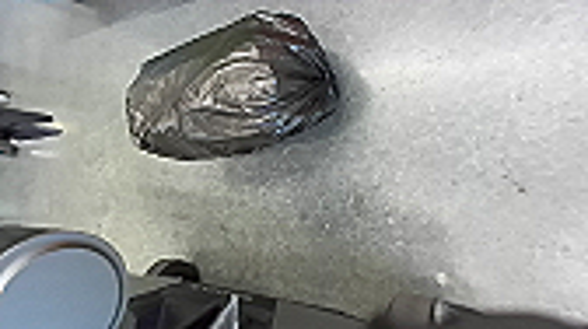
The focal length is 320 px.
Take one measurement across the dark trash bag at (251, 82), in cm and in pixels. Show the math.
Actual size ≈ 34.2 cm
Opposite edges: (135, 135), (320, 52)
Size in the image = √((320 − 135)² + (135 − 52)²) = 203 px
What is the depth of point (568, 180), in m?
0.420
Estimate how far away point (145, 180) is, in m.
0.967
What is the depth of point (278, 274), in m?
0.674
